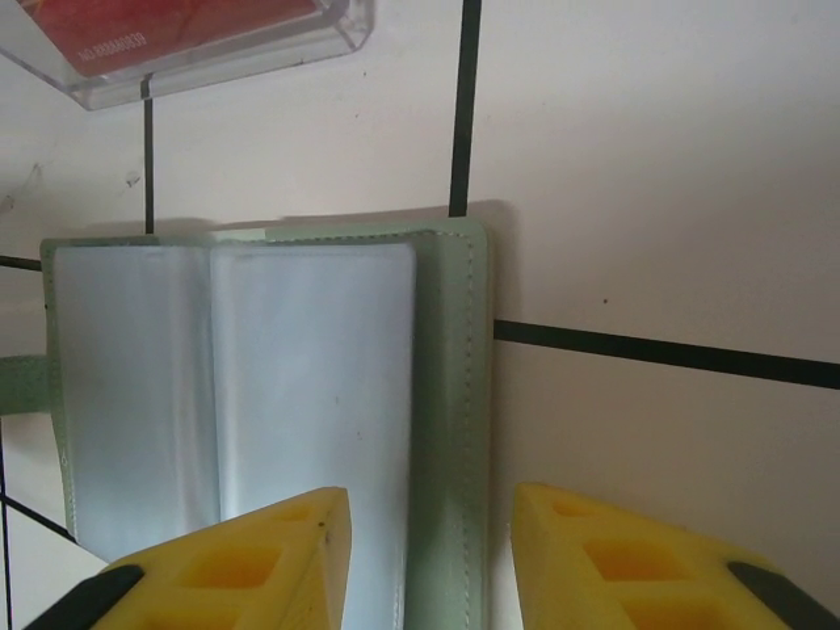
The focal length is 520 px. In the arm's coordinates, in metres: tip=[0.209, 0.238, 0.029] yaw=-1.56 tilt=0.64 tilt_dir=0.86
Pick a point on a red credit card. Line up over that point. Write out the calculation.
Red credit card: at (103, 36)
Going straight down, the gripper lands at: (465, 484)
Offset right in the image ≈ -0.088 m
Offset up in the image ≈ 0.105 m
Image right, in the arm's axes = (cos(yaw), sin(yaw)) = (cos(-1.56), sin(-1.56)) = (0.011, -1.000)
Image up, in the arm's axes = (-sin(yaw), cos(yaw)) = (1.000, 0.011)
Move = offset right · image right + offset up · image up = -0.088 · (0.011, -1.000) + 0.105 · (1.000, 0.011) = (0.104, 0.089) m
Target = tip + move = (0.209, 0.238) + (0.104, 0.089) = (0.313, 0.327) m
Length of the move = √(0.104² + 0.089²) = 0.137 m
Already lined up (within 0.02 m)? 0.137 ≥ 0.02, so no
